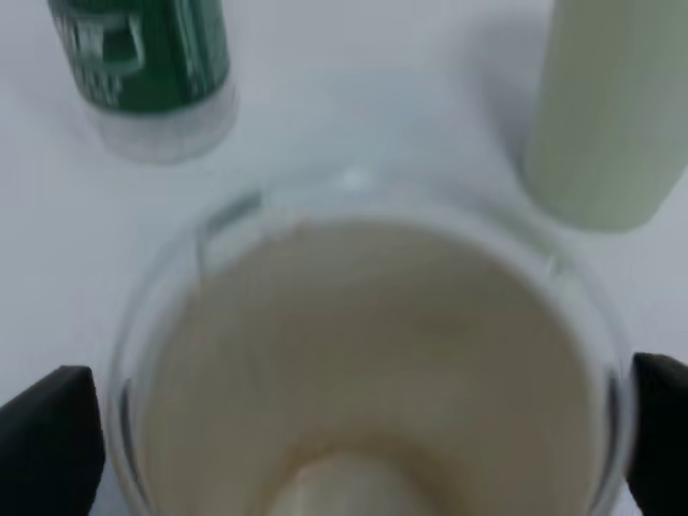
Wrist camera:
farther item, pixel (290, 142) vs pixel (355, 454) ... pixel (290, 142)
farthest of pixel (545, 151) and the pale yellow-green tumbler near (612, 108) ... pixel (545, 151)
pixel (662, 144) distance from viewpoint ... 8.1 inches
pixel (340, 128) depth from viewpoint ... 10.7 inches
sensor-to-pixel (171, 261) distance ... 8.8 inches
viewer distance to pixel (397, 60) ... 12.1 inches
